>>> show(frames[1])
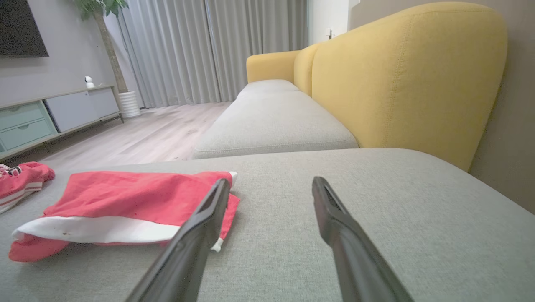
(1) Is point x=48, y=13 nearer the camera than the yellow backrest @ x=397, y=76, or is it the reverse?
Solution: Looking at point x=48, y=13 and the yellow backrest @ x=397, y=76, the camera sits closer to the yellow backrest @ x=397, y=76.
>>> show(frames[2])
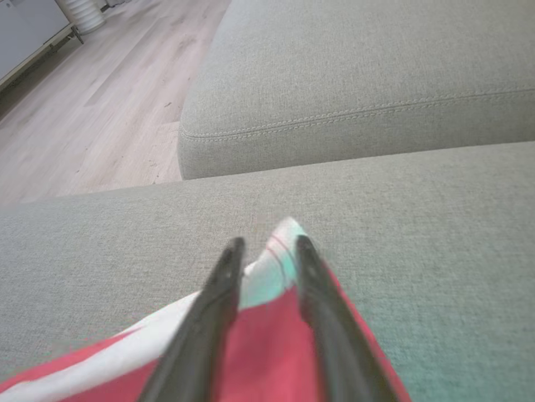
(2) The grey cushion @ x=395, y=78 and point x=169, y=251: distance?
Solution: In the real scene, the grey cushion @ x=395, y=78 and point x=169, y=251 are separated by 1.0 ft, point to point.
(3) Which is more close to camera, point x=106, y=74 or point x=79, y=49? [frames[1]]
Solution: Between point x=106, y=74 and point x=79, y=49, the lens is nearest to point x=79, y=49.
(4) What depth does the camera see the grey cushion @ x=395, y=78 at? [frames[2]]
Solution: The range from the camera to the grey cushion @ x=395, y=78 is 1.0 ft.
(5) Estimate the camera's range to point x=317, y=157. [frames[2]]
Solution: Along the camera's viewing axis, point x=317, y=157 is 1.1 ft out.
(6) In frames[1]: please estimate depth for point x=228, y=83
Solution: Point x=228, y=83 has a depth from the camera of 11.8 ft.
